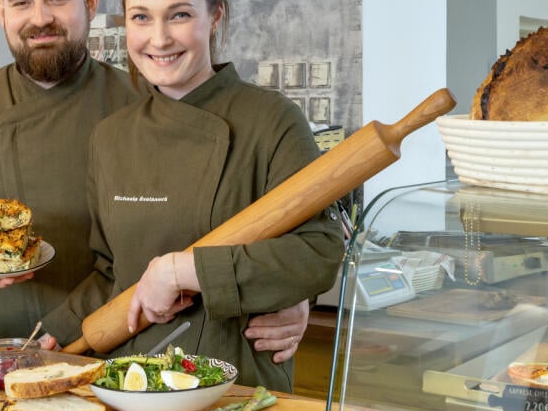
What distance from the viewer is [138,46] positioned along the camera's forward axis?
6.86 ft

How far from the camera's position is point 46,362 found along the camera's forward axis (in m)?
1.99

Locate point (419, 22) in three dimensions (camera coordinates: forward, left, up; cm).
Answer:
(530, -78, 98)

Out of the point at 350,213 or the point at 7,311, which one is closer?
the point at 7,311

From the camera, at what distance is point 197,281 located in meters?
1.94

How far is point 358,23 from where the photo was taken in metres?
5.34

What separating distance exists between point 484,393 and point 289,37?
4495mm

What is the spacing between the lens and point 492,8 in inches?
222

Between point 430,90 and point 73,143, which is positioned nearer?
point 73,143

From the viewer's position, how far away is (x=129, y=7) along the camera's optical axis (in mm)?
2098

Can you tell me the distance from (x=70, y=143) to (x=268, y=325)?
0.72 metres

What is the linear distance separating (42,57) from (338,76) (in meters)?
3.22

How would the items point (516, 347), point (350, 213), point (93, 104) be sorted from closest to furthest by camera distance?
point (516, 347) → point (93, 104) → point (350, 213)

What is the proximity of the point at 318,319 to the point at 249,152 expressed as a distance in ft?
10.9

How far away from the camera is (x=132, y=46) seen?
2.10 metres

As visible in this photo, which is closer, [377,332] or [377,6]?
[377,332]

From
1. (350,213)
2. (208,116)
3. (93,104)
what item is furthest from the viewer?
(350,213)

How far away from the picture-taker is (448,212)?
50.3 inches

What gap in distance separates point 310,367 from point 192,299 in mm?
3018

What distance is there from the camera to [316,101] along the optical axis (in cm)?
556

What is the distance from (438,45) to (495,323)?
4245 mm

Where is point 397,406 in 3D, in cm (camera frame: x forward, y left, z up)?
(129, -16, -26)

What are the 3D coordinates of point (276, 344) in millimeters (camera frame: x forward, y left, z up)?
(2164, -5, -305)
